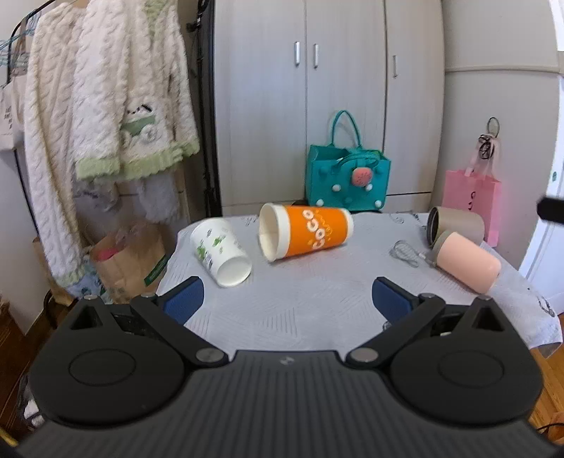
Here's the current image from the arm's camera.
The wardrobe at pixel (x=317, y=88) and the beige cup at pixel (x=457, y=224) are 76.2 centimetres apart.
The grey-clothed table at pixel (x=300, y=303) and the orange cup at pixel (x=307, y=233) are 10.4 centimetres apart.
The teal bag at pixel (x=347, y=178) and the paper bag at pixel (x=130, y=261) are 85.0 centimetres apart.
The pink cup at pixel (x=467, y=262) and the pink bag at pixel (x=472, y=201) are 76.3 centimetres apart.
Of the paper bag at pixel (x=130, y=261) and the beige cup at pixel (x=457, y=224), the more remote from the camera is the paper bag.
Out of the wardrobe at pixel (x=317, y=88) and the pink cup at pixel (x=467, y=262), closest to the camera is the pink cup.
